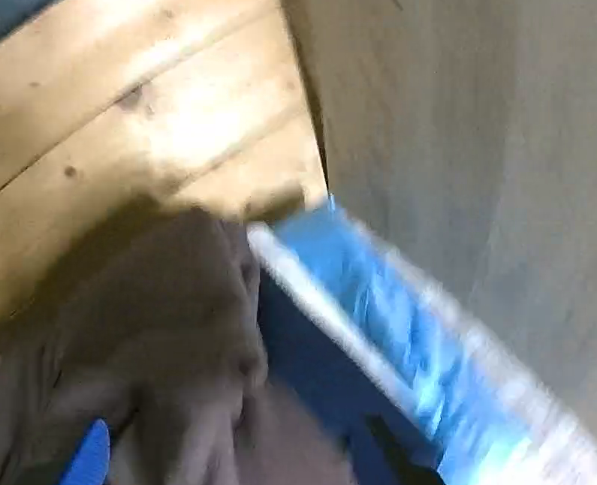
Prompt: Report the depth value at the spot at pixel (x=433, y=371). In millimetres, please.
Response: It's 306 millimetres away.

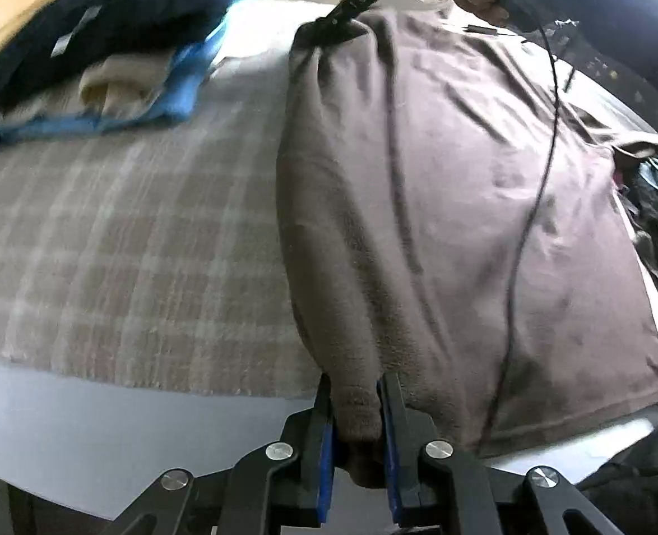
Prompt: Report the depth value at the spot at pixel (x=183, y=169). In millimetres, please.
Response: It's 213 millimetres away.

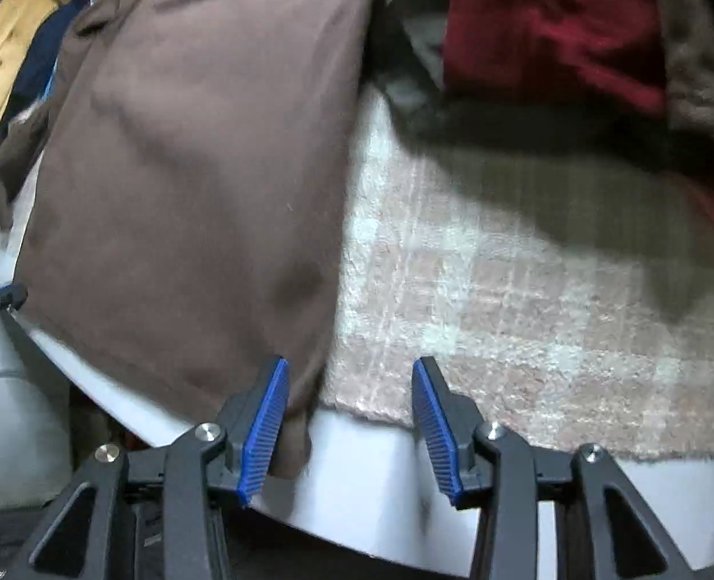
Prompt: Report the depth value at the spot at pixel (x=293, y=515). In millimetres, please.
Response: It's 127 millimetres away.

